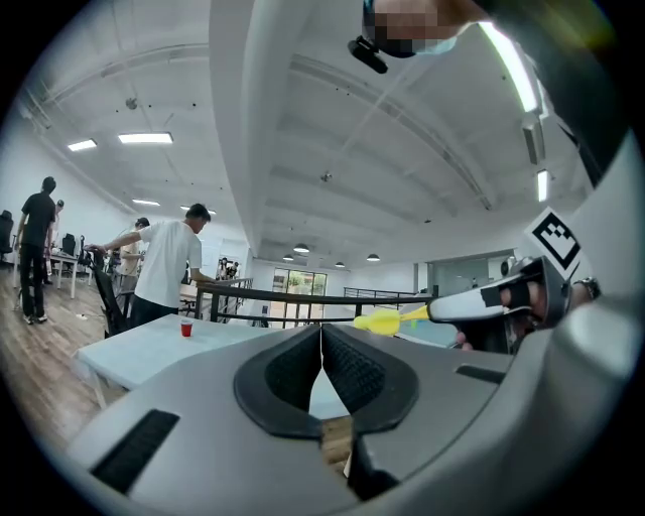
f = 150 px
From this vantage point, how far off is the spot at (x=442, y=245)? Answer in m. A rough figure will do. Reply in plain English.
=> The spot at (x=442, y=245) is at a depth of 4.3 m.
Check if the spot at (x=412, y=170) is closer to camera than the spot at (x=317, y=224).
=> Yes.
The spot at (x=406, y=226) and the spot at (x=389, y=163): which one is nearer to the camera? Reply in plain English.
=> When the spot at (x=406, y=226) and the spot at (x=389, y=163) are compared by distance to the camera, the closer is the spot at (x=389, y=163).
